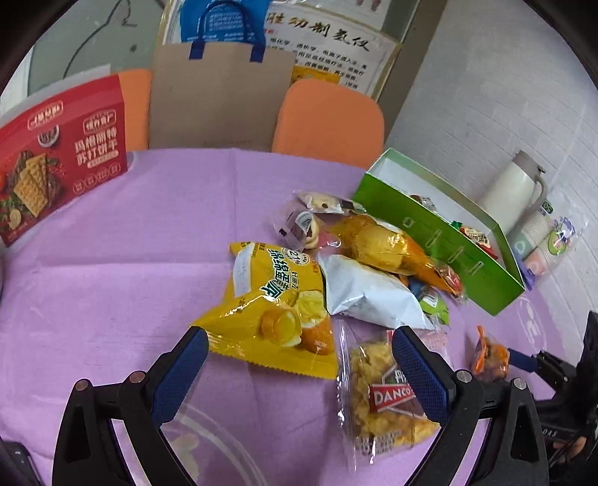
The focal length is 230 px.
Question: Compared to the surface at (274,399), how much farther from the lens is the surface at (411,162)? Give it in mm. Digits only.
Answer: 244

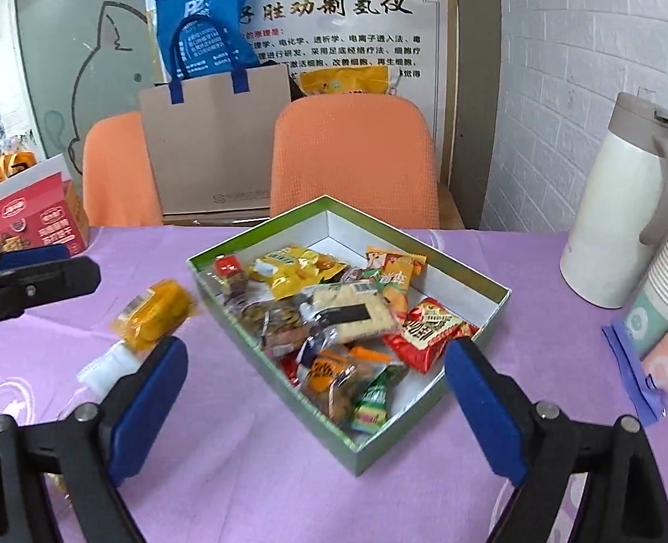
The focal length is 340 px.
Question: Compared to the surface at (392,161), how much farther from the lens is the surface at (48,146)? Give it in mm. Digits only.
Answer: 428

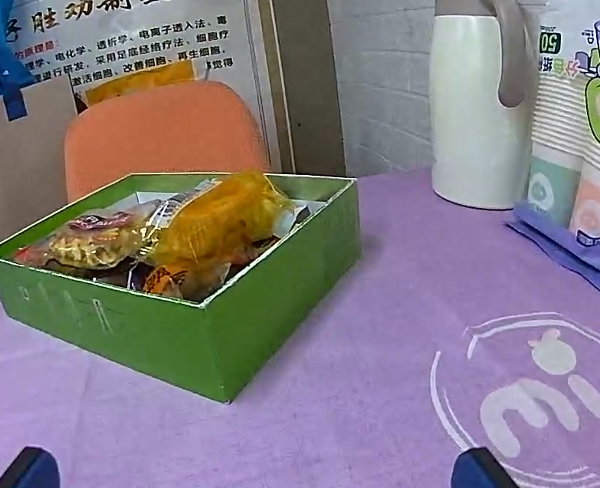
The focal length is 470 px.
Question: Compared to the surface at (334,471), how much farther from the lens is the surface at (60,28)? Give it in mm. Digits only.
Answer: 734

